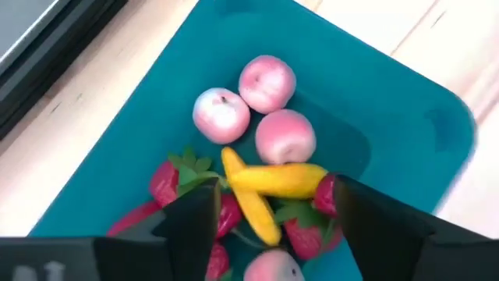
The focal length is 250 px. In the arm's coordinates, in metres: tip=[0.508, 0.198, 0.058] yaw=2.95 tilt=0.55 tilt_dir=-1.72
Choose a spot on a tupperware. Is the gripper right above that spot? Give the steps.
Tupperware: pixel (390, 101)
Going straight down, the gripper lands at: (272, 188)
Offset right in the image ≈ 0.058 m
Offset up in the image ≈ 0.042 m
Image right, in the arm's axes = (cos(yaw), sin(yaw)) = (cos(2.95), sin(2.95)) = (-0.982, 0.190)
Image up, in the arm's axes = (-sin(yaw), cos(yaw)) = (-0.190, -0.982)
Move = offset right × image right + offset up × image up = 0.058 × (-0.982, 0.190) + 0.042 × (-0.190, -0.982) = (-0.065, -0.030) m
New position = tip + move = (0.508, 0.198) + (-0.065, -0.030) = (0.443, 0.168) m
Length of the move = √((-0.065)² + (-0.030)²) = 0.072 m
Lined up (within 0.02 m)? 0.072 ≥ 0.02, so no
